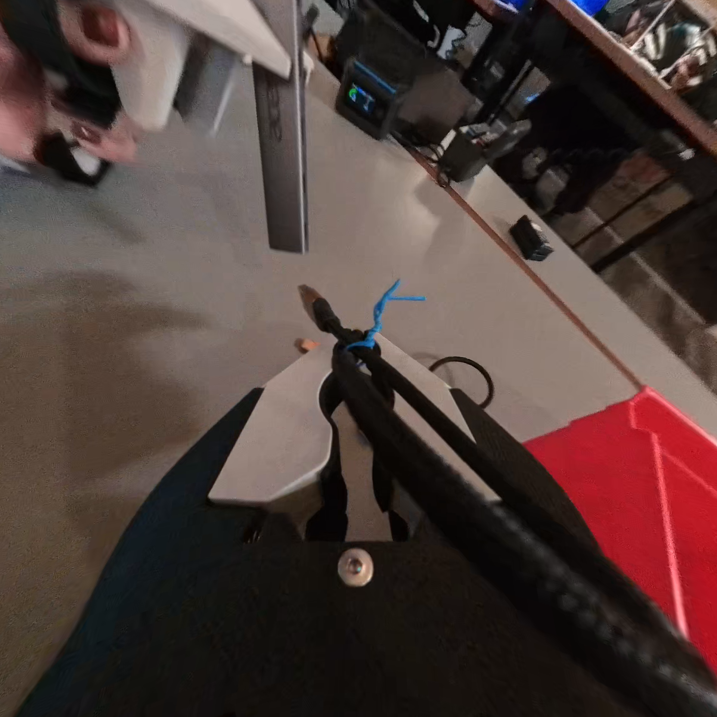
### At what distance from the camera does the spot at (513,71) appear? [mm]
The spot at (513,71) appears at a camera distance of 1476 millimetres.

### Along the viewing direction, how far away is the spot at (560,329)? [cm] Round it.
In camera coordinates, the spot at (560,329) has a depth of 38 centimetres.

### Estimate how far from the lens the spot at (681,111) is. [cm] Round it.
The spot at (681,111) has a depth from the camera of 100 centimetres.

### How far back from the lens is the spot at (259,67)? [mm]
The distance between the lens and the spot at (259,67) is 123 millimetres.

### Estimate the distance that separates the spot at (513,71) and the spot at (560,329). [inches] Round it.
The spot at (513,71) and the spot at (560,329) sit about 72 inches from each other.

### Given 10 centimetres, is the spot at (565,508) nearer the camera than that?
Yes.

